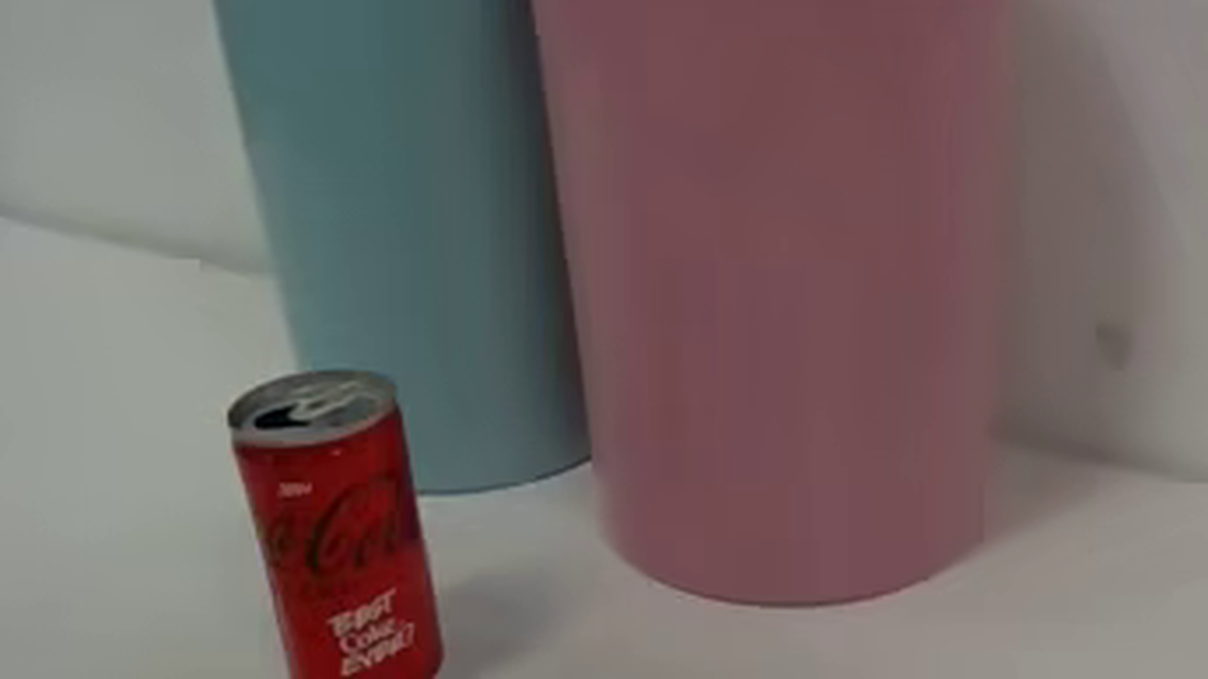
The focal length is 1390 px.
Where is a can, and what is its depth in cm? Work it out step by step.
Pixel: (334, 544)
Edge pixels: (263, 557), (421, 528)
Size in the image = sqrt((421 - 263)^2 + (557 - 528)^2) = 161 px
Actual size: about 4.9 cm
Distance from the camera = focal length * actual size / size in the image = 1390 * 4.9 / 161 = 42.3 cm
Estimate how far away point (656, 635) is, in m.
0.475
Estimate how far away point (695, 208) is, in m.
0.424
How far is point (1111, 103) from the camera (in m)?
0.493
